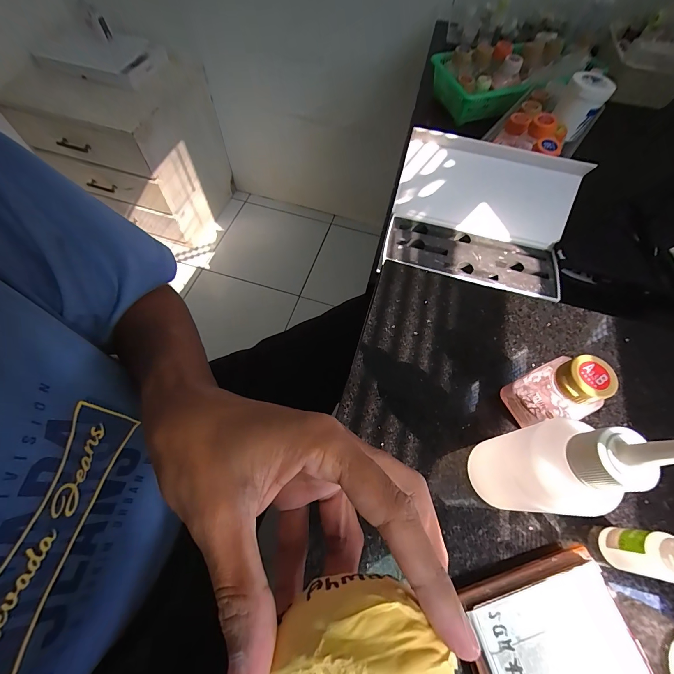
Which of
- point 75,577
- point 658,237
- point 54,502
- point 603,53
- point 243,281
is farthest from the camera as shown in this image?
point 243,281

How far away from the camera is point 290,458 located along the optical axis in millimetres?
134

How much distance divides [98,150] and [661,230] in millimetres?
1347

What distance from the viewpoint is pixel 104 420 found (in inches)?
9.62

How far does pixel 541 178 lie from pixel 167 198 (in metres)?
1.128

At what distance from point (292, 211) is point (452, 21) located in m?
0.911

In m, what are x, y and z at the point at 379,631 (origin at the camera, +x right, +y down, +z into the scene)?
(0.014, 0.094, 0.101)

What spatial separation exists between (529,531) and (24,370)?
1.109 ft

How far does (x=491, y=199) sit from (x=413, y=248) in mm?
122

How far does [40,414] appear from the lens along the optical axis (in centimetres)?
19.1

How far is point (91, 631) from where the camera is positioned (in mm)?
249

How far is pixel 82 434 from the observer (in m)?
0.229

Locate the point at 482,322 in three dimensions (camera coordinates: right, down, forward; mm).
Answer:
(136, -13, 296)

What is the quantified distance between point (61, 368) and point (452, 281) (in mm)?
324

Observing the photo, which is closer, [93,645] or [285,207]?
[93,645]

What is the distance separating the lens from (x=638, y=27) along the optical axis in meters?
0.625

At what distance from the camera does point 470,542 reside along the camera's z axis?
0.218 m

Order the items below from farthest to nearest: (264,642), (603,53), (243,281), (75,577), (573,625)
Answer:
(243,281) > (603,53) > (75,577) > (573,625) > (264,642)

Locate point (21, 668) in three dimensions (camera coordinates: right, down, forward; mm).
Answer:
(-204, 214, 205)

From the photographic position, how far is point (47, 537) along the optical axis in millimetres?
210

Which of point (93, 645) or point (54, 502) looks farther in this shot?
point (93, 645)

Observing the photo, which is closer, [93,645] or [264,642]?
[264,642]

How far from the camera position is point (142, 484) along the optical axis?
0.285 metres
